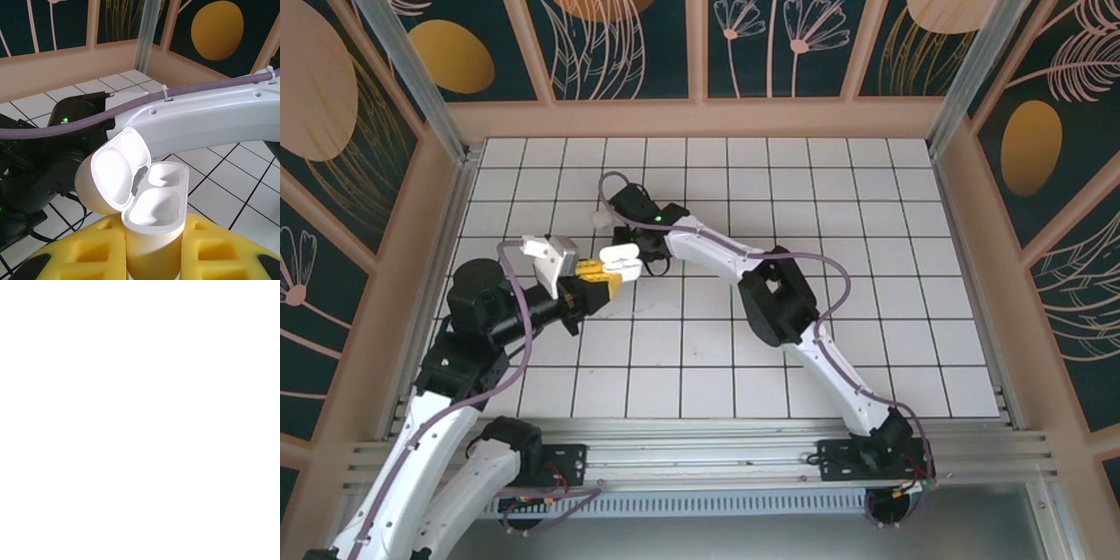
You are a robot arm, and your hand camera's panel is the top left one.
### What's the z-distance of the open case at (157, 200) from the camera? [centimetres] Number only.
8.8

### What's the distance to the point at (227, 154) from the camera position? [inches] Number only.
25.1

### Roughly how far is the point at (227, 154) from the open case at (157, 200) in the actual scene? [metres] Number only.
0.595

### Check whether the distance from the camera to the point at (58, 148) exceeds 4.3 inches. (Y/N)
Y.

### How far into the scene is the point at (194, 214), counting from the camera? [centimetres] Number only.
8.6

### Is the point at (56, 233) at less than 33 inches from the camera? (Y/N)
Y.

